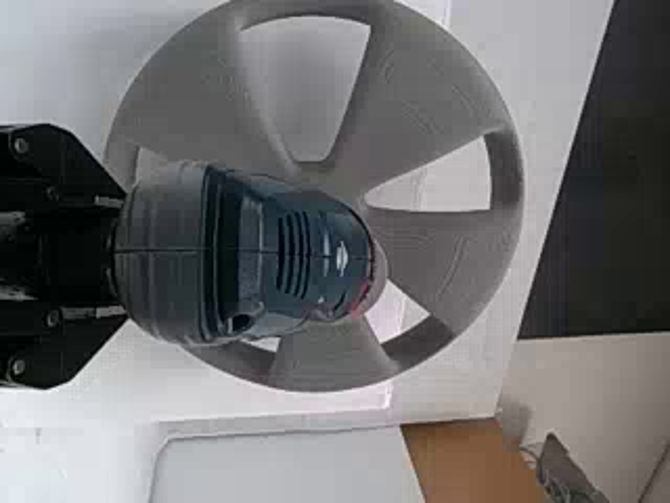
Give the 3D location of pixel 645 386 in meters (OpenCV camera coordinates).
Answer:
(1.064, 0.464, 1.599)

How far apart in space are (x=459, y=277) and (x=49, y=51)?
1.090 ft

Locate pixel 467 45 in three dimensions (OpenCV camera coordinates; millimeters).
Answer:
(267, -416, 927)

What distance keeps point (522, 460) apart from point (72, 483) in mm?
1169

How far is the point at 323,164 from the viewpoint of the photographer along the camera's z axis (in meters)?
0.310

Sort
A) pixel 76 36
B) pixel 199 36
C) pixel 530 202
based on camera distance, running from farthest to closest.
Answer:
pixel 530 202 → pixel 76 36 → pixel 199 36

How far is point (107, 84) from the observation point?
32.2 centimetres

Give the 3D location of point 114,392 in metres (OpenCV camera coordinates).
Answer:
(-0.212, 0.136, 0.420)

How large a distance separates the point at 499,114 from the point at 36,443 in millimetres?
572

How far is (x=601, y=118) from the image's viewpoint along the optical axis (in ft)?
3.549

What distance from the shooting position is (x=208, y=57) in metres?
0.260

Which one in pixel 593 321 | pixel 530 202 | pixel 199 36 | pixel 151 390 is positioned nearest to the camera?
pixel 199 36

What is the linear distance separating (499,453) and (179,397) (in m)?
1.149

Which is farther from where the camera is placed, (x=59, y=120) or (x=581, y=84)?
(x=581, y=84)

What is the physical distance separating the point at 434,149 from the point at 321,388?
19.3 centimetres

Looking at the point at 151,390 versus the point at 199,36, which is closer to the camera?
the point at 199,36

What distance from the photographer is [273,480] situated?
3.661 feet

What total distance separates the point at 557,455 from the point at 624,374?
0.355 meters

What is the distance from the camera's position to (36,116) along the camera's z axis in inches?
12.63

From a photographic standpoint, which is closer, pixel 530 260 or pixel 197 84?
pixel 197 84

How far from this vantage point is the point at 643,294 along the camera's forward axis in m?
1.390

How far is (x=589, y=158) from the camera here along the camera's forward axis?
1.120 metres

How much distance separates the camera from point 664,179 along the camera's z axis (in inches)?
47.61
